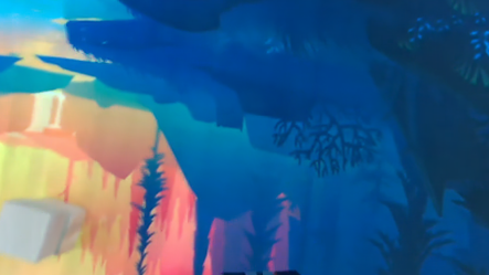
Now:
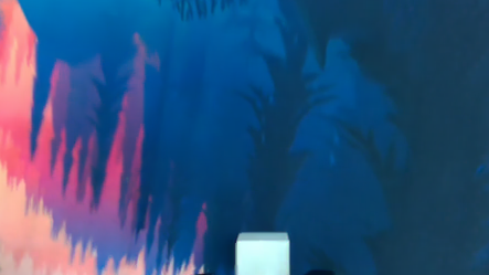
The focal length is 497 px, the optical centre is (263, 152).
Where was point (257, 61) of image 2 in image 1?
[384, 210]
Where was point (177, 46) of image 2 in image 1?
[315, 200]
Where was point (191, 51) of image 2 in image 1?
[327, 204]
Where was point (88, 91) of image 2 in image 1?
[241, 241]
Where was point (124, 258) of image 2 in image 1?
out of view
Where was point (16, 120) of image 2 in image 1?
[180, 271]
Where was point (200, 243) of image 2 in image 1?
out of view
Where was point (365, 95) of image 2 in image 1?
[477, 237]
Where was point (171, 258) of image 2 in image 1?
out of view
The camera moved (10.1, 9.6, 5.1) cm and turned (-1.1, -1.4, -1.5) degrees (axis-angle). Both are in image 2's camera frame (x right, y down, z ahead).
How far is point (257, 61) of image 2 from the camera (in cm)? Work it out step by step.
Same point in image 1: (384, 210)
Lens distortion: small
Corrected for the turn = (384, 210) rotated by (1.1, 1.4, 1.5) degrees = (395, 204)
Shift in y = 204 - 61 = 143 px
Pixels from centre = 204 - 152 = 52 px
Depth = (focal length · move down - pixels from centre · move ahead) / shift = (497 · 9.6 - 52 · 5.1) / 143 = (4771.2 - 265.2) / 143 = 4506 / 143 = 31.5 cm
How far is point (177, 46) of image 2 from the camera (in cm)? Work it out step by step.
Same point in image 1: (315, 200)
Lens distortion: small
Corrected for the turn = (315, 200) rotated by (1.1, 1.4, 1.5) degrees = (326, 192)
Shift in x = 326 - 177 = 149 px
Pixels from centre = 326 - 263 = 63 px
Depth = (focal length · move right - pixels from centre · move ahead) / shift = (497 · 10.1 - 63 · 5.1) / 149 = (5019.7 - 321.3) / 149 = 4698.4 / 149 = 31.5 cm
